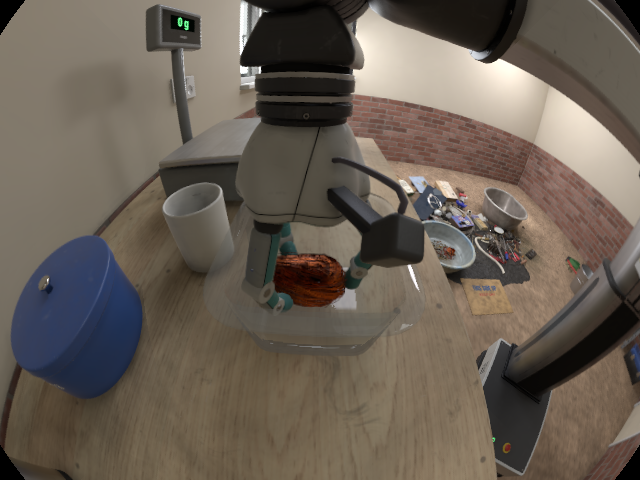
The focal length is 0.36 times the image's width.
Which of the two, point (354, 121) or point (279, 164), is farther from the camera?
point (354, 121)

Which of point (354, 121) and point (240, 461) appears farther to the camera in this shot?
point (354, 121)

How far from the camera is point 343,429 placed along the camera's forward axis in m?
0.153

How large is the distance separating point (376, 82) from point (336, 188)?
306.4cm

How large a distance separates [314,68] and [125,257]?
1.299 feet

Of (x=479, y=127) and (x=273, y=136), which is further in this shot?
(x=479, y=127)

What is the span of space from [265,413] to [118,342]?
0.552 ft

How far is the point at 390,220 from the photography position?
0.083 m

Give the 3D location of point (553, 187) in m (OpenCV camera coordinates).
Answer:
(3.737, -0.840, 2.224)

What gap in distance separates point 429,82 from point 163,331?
134.16 inches

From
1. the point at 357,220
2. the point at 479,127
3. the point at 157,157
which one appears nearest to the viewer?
the point at 357,220

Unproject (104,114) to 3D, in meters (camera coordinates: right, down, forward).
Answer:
(-0.481, -0.280, 0.291)

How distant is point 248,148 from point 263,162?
16mm

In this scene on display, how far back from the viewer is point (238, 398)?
0.552ft

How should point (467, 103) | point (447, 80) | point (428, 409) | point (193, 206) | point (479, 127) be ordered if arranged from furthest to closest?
point (479, 127)
point (467, 103)
point (447, 80)
point (193, 206)
point (428, 409)

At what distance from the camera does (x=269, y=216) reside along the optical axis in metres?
0.127

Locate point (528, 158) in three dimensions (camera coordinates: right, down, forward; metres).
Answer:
(3.771, -1.474, 2.732)

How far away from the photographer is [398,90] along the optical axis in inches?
94.65

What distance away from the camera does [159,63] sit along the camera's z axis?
0.409 metres

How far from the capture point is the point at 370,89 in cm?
243.2

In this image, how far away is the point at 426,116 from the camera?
2599 millimetres

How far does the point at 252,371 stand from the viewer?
0.191 meters

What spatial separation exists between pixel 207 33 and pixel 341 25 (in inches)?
39.84
